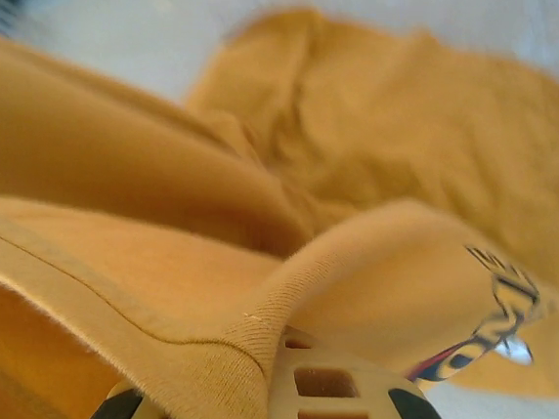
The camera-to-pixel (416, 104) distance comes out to thirty centimetres.
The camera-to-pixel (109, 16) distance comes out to fifty-one centimetres.
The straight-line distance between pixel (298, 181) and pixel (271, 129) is five centimetres.
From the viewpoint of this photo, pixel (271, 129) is thirty-four centimetres away.
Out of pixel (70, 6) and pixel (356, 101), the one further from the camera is pixel (70, 6).
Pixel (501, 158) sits twenty-seven centimetres from the camera.
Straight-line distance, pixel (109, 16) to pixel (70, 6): ten centimetres.
